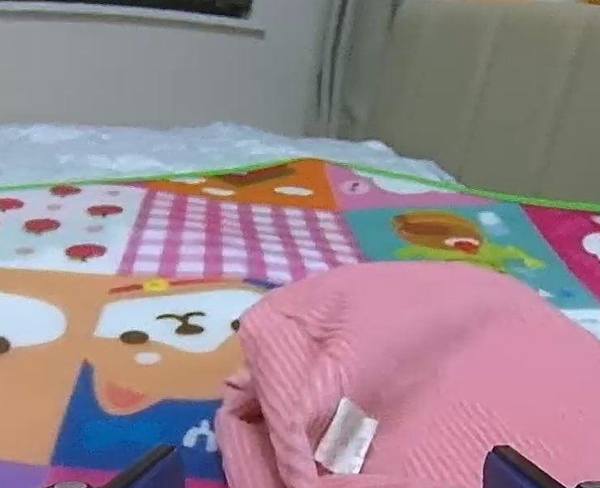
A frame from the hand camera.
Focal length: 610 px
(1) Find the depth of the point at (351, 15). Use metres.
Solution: 1.828 m
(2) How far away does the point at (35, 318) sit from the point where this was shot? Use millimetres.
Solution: 307 mm
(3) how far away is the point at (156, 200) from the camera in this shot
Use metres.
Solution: 0.529 m
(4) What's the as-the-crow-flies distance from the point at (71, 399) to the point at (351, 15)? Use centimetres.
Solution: 178.6 cm
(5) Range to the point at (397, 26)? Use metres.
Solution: 1.177 m
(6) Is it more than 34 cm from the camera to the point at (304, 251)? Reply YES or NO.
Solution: YES
